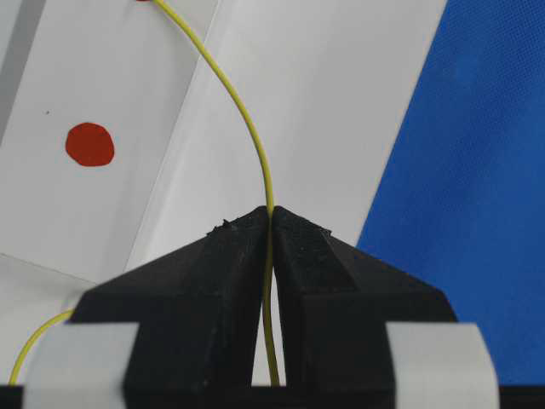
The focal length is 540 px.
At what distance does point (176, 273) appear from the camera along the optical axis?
0.289 feet

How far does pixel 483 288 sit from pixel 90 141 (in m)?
0.179

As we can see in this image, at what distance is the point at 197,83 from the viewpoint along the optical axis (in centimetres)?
20.1

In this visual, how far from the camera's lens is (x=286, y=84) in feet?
0.700

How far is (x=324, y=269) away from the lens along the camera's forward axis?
9.5 centimetres

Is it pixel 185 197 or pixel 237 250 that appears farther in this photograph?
pixel 185 197

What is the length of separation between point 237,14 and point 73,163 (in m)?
0.081

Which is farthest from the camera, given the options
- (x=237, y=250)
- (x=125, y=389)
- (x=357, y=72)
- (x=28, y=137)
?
(x=357, y=72)

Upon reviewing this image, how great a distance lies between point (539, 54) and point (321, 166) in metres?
0.111

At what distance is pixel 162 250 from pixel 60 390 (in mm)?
152

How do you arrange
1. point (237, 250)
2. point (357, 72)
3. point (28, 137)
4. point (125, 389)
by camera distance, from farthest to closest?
point (357, 72) → point (28, 137) → point (237, 250) → point (125, 389)

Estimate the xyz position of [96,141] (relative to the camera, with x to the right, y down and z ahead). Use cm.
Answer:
(-5.9, -2.1, 19.3)

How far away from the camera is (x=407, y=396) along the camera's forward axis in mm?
62

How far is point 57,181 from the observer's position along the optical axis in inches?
7.59

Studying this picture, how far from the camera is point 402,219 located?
0.234 meters

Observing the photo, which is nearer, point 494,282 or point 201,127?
point 201,127

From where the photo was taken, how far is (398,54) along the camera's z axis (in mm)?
218

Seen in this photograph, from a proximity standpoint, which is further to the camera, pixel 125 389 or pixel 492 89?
pixel 492 89

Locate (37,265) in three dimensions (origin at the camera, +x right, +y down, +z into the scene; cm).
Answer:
(-8.2, 2.3, 19.7)

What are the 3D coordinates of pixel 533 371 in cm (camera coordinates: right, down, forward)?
(12.6, 7.9, 25.1)

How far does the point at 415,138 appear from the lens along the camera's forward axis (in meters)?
0.233

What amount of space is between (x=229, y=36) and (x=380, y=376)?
0.541 feet

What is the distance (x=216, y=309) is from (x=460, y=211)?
0.191 meters
